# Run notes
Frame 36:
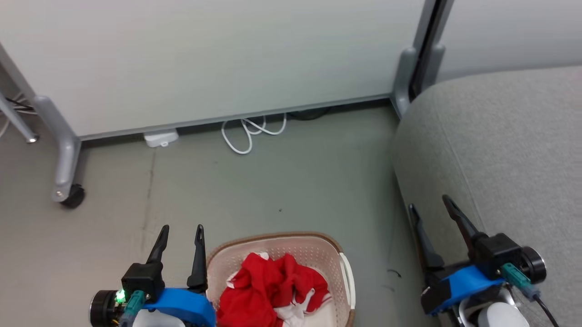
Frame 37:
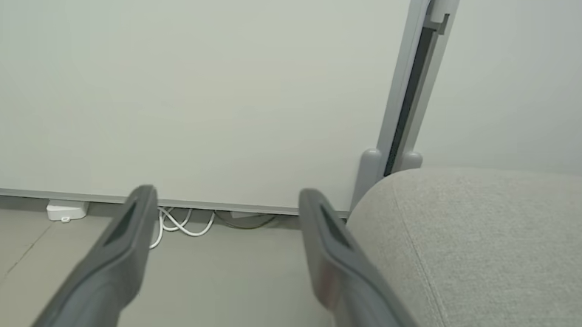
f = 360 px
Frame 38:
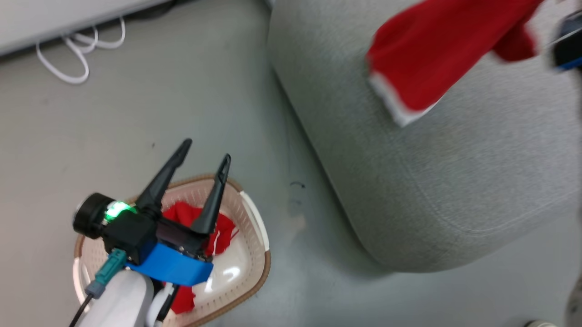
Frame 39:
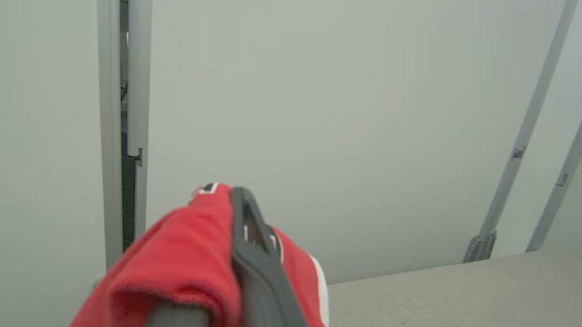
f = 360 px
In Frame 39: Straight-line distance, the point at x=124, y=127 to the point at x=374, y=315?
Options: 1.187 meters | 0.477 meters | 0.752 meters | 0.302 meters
0.477 meters
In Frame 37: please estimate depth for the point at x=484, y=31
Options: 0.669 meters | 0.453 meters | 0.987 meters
0.669 meters
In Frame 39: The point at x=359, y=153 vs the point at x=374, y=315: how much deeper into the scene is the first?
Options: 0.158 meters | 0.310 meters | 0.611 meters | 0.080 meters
0.310 meters
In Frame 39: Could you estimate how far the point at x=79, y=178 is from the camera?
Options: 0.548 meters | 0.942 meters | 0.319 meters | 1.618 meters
0.548 meters
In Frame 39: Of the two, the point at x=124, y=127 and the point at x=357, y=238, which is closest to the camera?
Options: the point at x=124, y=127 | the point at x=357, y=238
the point at x=124, y=127
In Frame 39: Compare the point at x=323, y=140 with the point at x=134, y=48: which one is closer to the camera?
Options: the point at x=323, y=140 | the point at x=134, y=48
the point at x=134, y=48
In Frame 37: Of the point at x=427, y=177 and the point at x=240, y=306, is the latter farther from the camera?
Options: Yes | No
Yes
